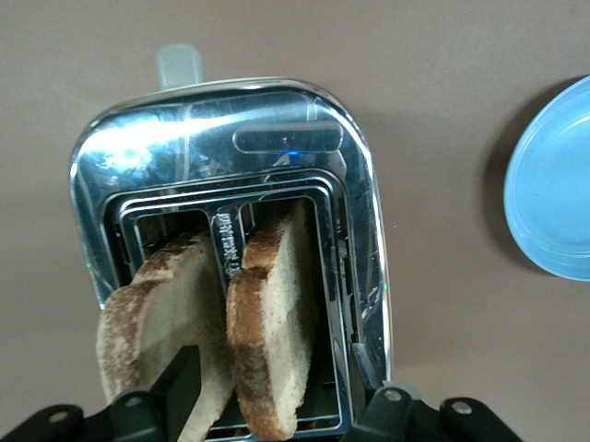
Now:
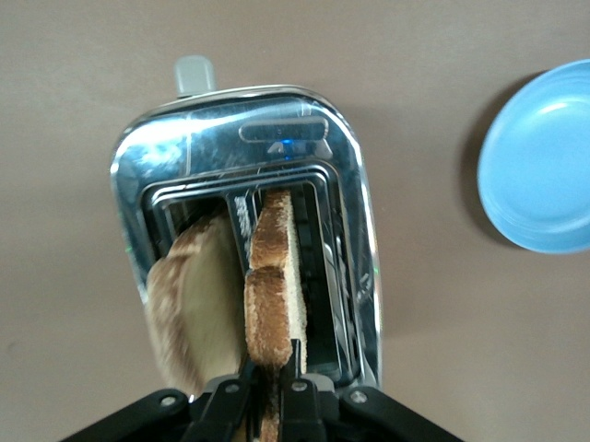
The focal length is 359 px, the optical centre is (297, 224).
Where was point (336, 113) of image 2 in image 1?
[344, 115]
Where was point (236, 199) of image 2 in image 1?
[219, 215]
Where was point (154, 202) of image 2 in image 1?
[121, 215]
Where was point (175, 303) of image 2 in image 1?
[133, 345]
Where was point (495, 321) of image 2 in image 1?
[517, 354]
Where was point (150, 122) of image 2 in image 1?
[116, 119]
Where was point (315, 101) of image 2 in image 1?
[319, 98]
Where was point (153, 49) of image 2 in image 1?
[145, 43]
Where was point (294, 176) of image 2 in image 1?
[290, 189]
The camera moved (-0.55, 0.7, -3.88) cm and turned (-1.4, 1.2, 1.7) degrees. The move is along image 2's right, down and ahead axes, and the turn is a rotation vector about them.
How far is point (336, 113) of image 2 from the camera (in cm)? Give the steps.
Same point in image 1: (344, 115)
Lens distortion: small
Without the rotation = (344, 115) rotated by (1.4, -1.2, -1.7) degrees = (333, 104)
Disparity in y = 104 - 113 = -9 px, too small to triangulate
Estimated depth ≈ 19.6 cm
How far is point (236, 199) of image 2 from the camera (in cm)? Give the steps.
Same point in image 1: (219, 215)
Lens distortion: small
Without the rotation = (219, 215) rotated by (1.4, -1.2, -1.7) degrees = (211, 209)
Disparity in x = 211 - 236 = -25 px
Pixels from centre = 211 - 297 = -86 px
Depth = (focal length * move right - pixels from centre * move ahead) / disparity = (359 * (-0.55) - (-86) * (-3.88)) / (-25) = (-197.45 - 333.68) / (-25) = -531.13 / (-25) = 21.2 cm
